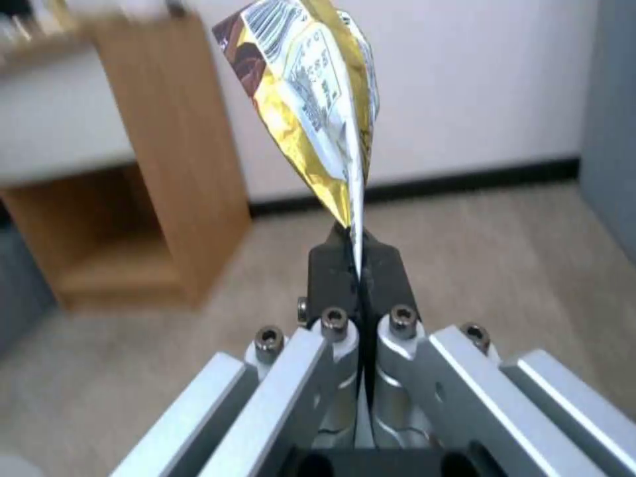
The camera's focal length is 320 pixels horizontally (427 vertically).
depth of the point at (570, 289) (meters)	0.514
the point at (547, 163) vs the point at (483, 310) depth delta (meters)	0.194
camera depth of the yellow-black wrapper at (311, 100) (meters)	0.135
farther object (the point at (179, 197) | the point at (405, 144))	point at (405, 144)
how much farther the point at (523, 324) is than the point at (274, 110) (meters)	0.348
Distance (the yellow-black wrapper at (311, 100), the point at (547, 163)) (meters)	0.784
